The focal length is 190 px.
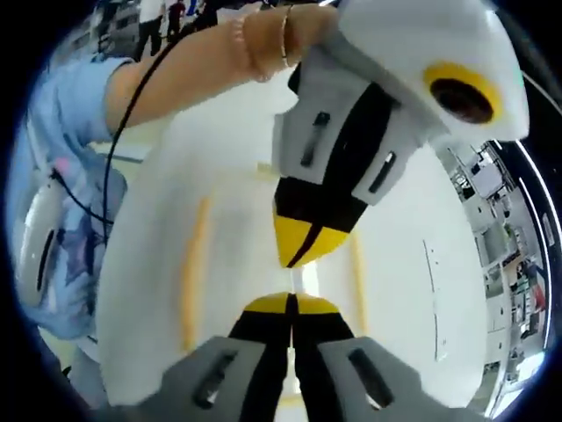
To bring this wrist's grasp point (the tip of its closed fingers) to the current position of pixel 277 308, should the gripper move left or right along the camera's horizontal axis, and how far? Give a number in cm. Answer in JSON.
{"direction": "left", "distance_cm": 1.9}

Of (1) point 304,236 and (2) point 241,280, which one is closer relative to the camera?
(1) point 304,236

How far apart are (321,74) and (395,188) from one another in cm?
40.9

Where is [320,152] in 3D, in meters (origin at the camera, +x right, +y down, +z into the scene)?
(0.014, -0.029, 0.084)

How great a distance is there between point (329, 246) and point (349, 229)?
0.017m

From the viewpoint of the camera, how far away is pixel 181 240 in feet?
0.596

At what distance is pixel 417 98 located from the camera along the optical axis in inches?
2.20

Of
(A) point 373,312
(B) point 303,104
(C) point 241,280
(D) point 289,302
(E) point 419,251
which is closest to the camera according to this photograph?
(B) point 303,104

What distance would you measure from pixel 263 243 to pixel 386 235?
8.83 inches

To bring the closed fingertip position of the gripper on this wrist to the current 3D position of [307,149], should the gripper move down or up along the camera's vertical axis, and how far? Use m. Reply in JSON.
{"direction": "up", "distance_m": 0.085}

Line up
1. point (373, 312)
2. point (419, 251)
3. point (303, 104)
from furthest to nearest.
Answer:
point (419, 251) > point (373, 312) > point (303, 104)

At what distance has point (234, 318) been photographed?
0.164 meters

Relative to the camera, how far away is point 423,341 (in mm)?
218

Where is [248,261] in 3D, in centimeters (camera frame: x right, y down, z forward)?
(-4.8, 5.5, 20.0)

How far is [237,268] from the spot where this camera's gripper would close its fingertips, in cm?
9.6

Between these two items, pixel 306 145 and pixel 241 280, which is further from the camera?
pixel 241 280

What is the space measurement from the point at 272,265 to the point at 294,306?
114mm

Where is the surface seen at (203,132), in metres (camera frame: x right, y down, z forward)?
(-0.152, -0.139, 0.269)

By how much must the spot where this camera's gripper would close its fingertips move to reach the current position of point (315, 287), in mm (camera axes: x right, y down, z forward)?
(18, 35, 86)

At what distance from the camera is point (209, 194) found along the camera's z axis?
0.727 ft

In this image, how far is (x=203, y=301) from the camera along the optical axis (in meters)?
0.160

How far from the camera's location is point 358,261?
25.4cm

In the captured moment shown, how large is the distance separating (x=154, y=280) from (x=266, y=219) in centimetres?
15.8

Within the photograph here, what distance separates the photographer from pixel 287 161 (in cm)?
8.5

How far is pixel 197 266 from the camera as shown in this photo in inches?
6.91

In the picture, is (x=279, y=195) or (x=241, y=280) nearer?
(x=279, y=195)

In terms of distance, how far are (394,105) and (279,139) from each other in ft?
0.209
